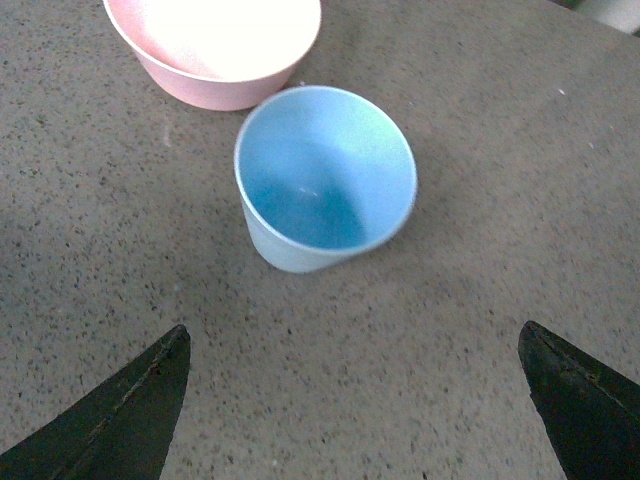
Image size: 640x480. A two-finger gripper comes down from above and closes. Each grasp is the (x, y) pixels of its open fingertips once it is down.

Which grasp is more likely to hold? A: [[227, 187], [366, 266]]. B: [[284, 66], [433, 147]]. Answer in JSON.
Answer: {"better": "A", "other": "misses"}

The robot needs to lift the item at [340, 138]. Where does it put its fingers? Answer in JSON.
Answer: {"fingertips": [[228, 182], [372, 257]]}

